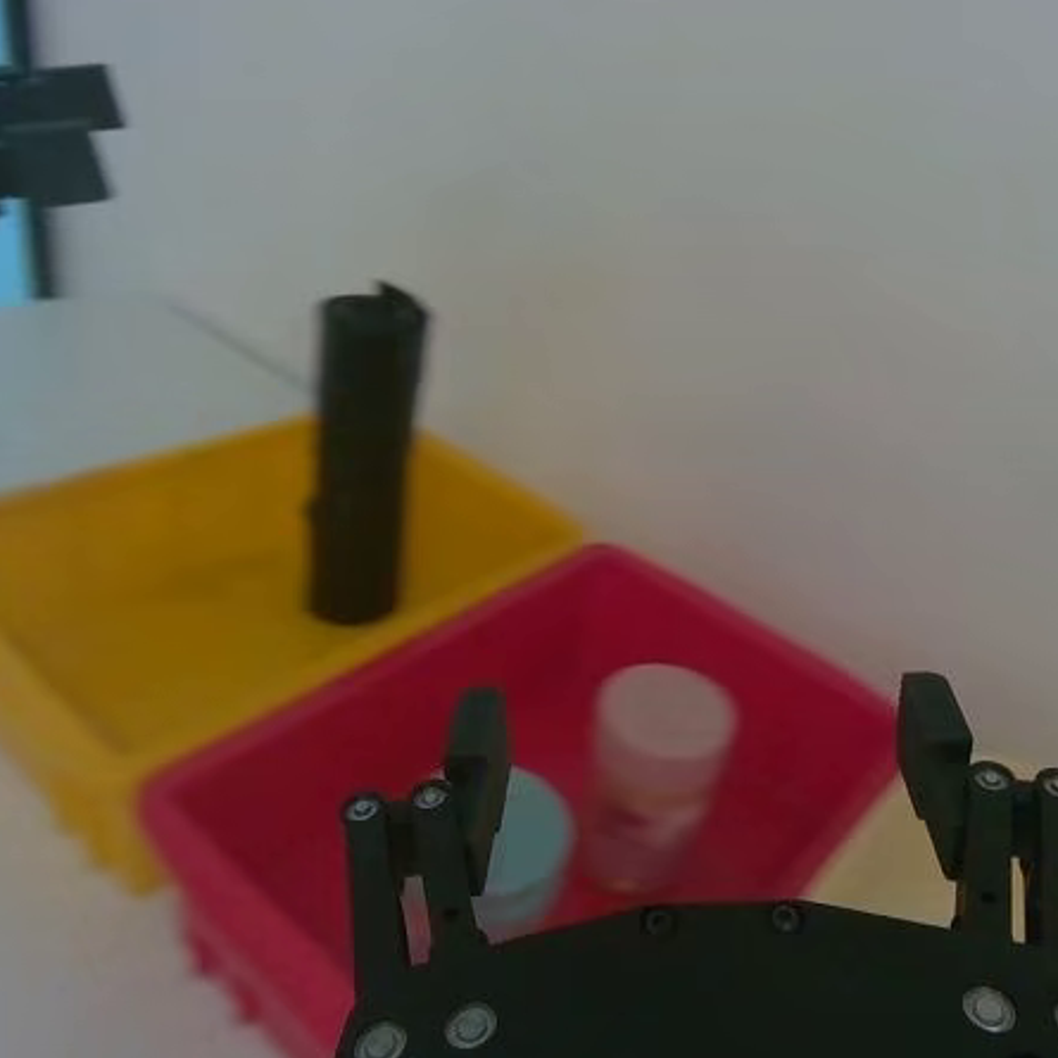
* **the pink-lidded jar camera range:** 0.341 metres
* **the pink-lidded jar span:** 0.090 metres
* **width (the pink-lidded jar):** 0.045 metres
